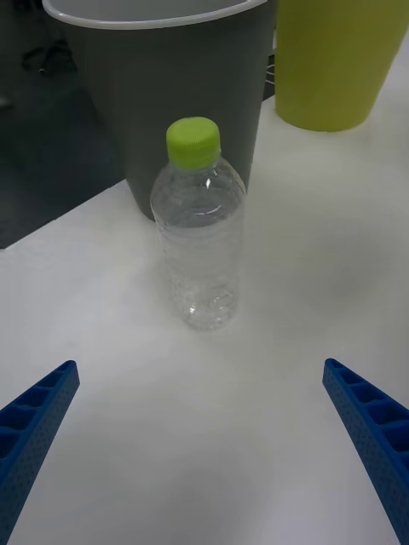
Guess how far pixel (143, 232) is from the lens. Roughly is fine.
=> 428 mm.
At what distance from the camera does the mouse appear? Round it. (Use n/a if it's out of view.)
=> n/a
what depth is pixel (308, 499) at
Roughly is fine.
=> 254 mm.
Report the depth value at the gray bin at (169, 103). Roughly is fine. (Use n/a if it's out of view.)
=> 279 mm.
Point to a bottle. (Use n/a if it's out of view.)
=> (199, 248)
